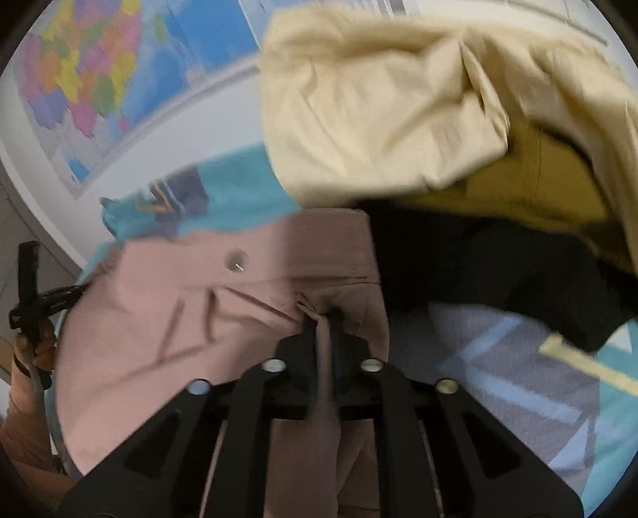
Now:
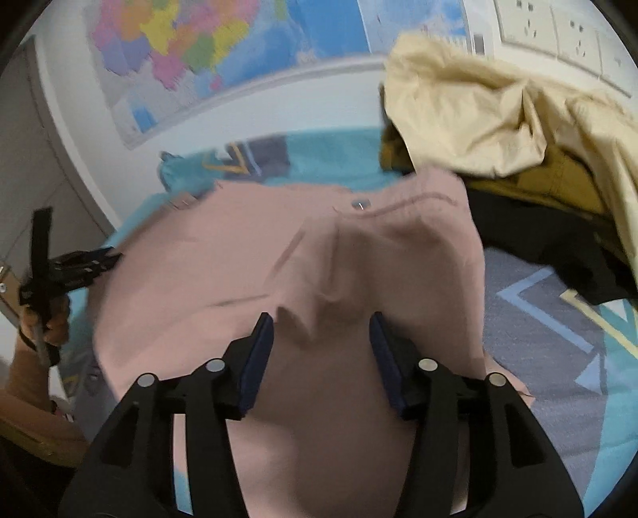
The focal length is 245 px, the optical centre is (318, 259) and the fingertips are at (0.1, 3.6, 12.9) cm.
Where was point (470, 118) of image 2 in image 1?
[384, 103]
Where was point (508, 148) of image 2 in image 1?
[446, 138]
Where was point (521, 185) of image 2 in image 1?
[473, 194]
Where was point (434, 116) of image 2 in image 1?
[335, 113]
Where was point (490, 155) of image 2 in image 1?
[418, 156]
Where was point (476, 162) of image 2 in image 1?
[396, 171]
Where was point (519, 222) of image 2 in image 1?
[477, 253]
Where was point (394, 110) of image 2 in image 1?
[277, 121]
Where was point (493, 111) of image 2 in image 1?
[417, 85]
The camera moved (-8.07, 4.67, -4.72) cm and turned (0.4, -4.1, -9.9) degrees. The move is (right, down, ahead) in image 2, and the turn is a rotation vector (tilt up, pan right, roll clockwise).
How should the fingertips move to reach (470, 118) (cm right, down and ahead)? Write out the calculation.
Same point in image 1: (384, 103)
Lens distortion: too large to triangulate
Estimated depth ≈ 17.8 cm
Right of the camera ≈ 15.1 cm
Down from the camera ≈ -13.9 cm
From the fingertips = (right, down, depth) - fingertips = (15.1, -13.9, 17.8) - (0.1, 3.6, 12.9) = (15.0, -17.5, 4.9) cm
Is that point where the fingertips would close? no
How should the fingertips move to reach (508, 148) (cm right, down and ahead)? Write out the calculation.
Same point in image 1: (446, 138)
Lens distortion: too large to triangulate
Estimated depth ≈ 15.5 cm
Right of the camera ≈ 17.2 cm
Down from the camera ≈ -10.1 cm
From the fingertips = (right, down, depth) - fingertips = (17.2, -10.1, 15.5) - (0.1, 3.6, 12.9) = (17.1, -13.7, 2.6) cm
Is that point where the fingertips would close? no
